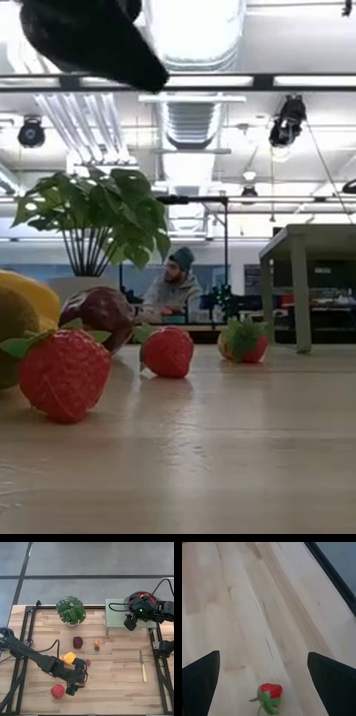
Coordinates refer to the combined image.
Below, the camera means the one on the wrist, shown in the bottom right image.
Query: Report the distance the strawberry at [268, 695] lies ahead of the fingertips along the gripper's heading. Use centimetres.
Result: Along where the gripper points, the separation between its tips and the strawberry at [268, 695] is 6.1 centimetres.
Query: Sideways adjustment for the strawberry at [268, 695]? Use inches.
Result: The side-to-side move that centers the gripper on the strawberry at [268, 695] is 0.5 inches right.
